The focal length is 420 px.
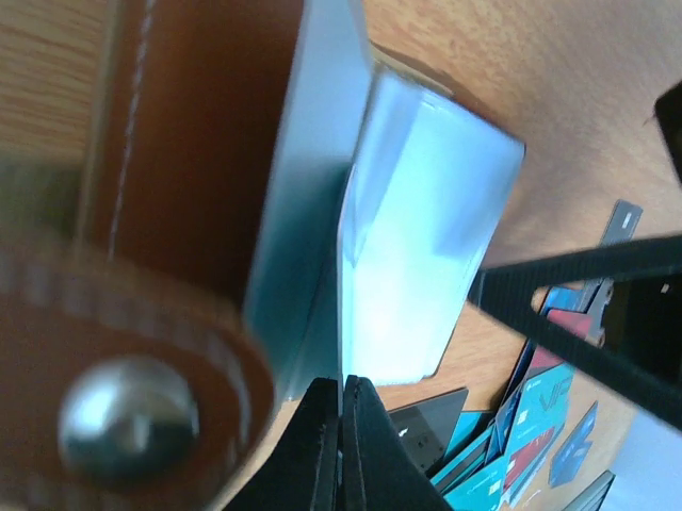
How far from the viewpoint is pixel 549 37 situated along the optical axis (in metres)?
0.155

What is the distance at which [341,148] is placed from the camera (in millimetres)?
101

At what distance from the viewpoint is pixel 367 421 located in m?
0.071

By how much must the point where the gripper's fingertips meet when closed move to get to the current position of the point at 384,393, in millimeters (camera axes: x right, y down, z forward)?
(18, 23, 73)

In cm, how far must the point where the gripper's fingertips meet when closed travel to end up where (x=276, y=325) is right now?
2.5

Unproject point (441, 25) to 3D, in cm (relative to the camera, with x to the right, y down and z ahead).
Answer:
(3.0, -6.6, 12.0)

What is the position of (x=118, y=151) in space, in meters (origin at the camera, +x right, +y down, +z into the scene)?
(-0.041, -0.019, 0.077)

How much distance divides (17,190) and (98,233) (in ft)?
0.047

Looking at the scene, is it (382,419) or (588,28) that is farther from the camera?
(588,28)

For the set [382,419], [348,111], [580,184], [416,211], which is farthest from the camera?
[580,184]

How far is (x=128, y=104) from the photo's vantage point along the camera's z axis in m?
0.076

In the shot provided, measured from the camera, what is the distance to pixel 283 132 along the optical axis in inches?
3.51

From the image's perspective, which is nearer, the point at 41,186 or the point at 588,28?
the point at 41,186

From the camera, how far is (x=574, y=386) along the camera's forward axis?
351mm

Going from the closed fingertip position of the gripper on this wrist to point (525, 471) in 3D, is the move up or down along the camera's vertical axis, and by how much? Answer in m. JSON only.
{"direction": "down", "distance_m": 0.136}

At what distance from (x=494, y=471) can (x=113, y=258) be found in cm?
26.2

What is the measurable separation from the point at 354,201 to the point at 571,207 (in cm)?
16.2

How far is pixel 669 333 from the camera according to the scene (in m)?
0.151

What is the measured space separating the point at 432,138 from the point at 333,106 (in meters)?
0.036

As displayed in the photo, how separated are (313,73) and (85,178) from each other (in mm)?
50

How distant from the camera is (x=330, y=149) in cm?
9.9

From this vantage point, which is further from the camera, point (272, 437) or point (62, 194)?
point (272, 437)

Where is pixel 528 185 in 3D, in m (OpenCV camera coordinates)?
(0.084, -0.029, 0.183)

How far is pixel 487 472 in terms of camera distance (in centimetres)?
25.1

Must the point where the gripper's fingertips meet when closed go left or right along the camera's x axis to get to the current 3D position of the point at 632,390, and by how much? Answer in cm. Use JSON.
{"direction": "right", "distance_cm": 8.2}

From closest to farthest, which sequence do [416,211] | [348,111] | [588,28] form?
[348,111], [416,211], [588,28]
